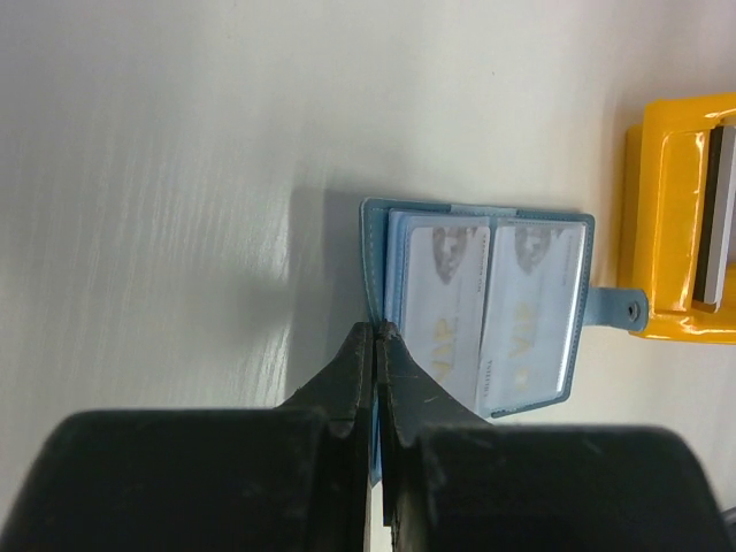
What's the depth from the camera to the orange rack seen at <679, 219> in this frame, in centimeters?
About 21.5 centimeters
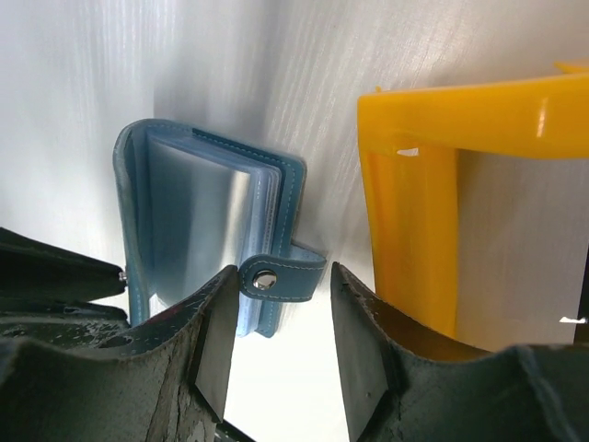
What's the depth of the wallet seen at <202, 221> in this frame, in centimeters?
About 15.8 centimeters
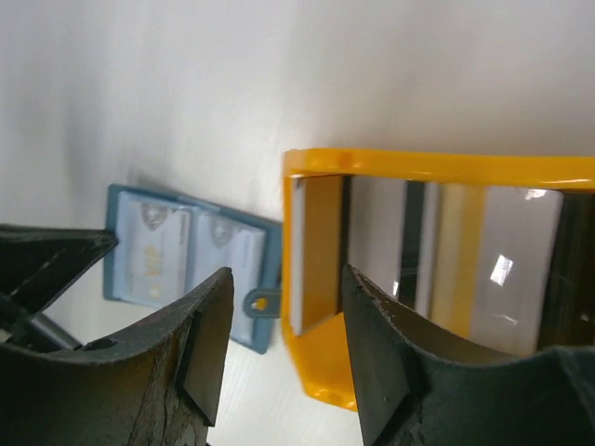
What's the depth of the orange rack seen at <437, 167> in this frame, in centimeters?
About 13.9 centimeters
